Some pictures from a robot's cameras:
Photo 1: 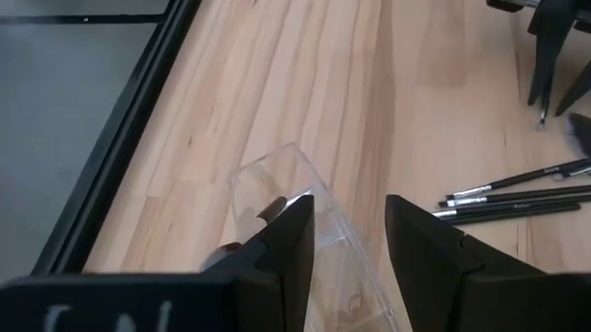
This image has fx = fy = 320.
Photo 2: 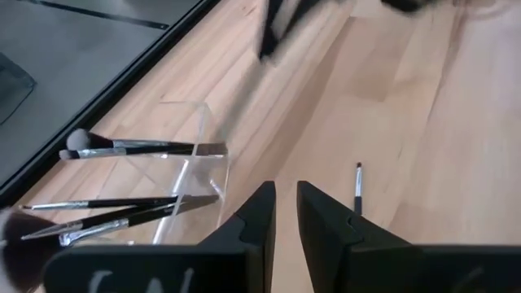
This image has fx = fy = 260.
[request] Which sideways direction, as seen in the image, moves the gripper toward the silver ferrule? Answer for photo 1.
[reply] right
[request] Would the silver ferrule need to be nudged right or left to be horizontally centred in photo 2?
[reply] right
